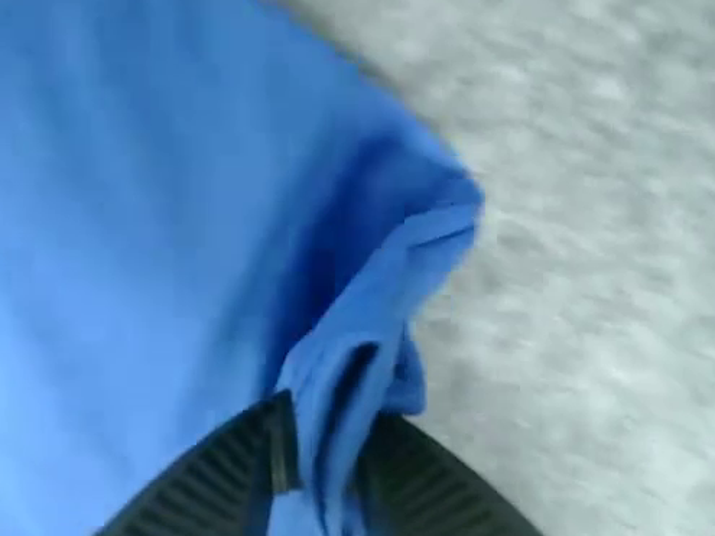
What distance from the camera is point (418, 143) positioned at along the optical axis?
13.4cm

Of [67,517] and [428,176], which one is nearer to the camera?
[428,176]

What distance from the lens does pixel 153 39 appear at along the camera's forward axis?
0.434 ft

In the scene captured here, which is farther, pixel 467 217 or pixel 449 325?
pixel 449 325

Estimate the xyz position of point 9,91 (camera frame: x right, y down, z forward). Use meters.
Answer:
(-0.072, -0.036, 0.137)

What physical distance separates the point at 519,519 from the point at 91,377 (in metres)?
0.10

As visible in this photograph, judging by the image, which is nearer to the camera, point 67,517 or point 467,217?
point 467,217

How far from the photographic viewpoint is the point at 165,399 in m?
0.15

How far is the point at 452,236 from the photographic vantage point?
12.9cm

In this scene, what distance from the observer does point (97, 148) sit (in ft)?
0.45

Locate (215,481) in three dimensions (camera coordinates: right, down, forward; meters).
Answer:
(-0.022, 0.034, 0.102)

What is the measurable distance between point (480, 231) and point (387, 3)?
5.2 centimetres

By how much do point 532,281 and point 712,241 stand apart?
3.9cm

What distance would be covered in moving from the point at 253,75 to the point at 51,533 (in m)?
0.12

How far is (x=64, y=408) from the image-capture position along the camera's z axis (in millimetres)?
151

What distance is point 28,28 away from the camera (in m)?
0.13

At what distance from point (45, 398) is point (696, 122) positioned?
0.513 ft

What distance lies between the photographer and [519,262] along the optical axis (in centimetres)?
15.0

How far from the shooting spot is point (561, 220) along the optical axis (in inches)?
5.77

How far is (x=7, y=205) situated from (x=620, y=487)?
15.8cm

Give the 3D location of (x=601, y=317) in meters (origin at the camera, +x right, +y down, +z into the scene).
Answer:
(0.057, 0.011, 0.151)
